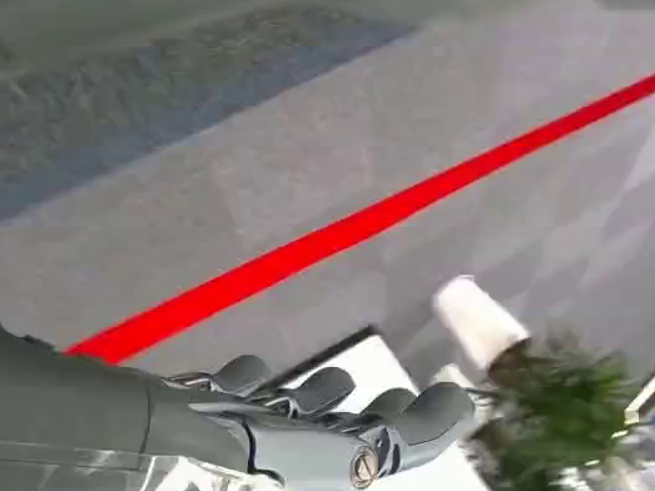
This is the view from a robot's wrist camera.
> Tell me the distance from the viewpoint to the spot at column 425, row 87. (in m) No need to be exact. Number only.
1.67
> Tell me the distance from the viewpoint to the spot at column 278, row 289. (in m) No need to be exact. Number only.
1.89
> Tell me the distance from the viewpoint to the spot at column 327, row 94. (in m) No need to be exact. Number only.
1.49
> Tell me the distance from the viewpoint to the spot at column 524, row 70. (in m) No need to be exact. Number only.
1.87
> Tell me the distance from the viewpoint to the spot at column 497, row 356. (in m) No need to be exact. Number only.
2.32
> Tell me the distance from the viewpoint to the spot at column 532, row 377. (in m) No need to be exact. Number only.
2.24
